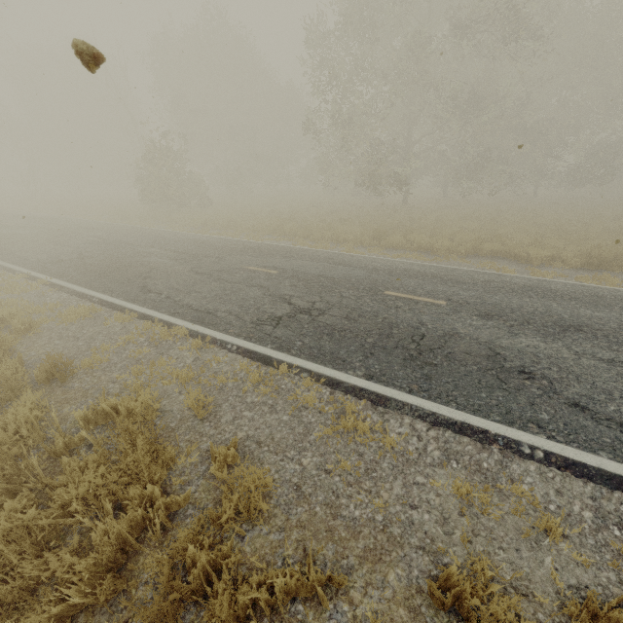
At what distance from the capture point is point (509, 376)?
4.99m

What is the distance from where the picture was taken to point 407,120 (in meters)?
22.4

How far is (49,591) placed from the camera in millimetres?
2586

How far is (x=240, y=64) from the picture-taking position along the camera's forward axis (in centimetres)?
2838

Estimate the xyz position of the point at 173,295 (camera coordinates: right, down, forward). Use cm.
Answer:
(-370, -43, 837)

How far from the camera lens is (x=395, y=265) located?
10555 millimetres

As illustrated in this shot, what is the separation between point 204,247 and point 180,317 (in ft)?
21.5

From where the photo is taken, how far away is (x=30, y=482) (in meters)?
3.52

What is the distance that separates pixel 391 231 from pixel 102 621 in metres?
15.6

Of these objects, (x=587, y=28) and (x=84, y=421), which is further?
(x=587, y=28)

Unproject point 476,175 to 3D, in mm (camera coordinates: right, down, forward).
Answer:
(11570, -9523, 21844)

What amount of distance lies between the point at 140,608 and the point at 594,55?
3187 cm

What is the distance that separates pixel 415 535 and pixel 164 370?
14.9ft

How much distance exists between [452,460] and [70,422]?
529 centimetres

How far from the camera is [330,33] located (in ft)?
57.5

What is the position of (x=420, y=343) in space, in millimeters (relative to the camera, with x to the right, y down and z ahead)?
(2062, 601, 5918)

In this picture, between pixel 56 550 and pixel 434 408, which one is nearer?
pixel 56 550

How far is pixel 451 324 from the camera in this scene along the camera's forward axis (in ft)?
21.3

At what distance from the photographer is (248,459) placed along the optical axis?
391 cm

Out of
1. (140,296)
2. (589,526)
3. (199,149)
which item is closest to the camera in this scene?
(589,526)

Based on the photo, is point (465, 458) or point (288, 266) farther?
point (288, 266)

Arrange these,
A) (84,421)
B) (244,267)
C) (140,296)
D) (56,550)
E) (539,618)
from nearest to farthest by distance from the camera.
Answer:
(539,618)
(56,550)
(84,421)
(140,296)
(244,267)
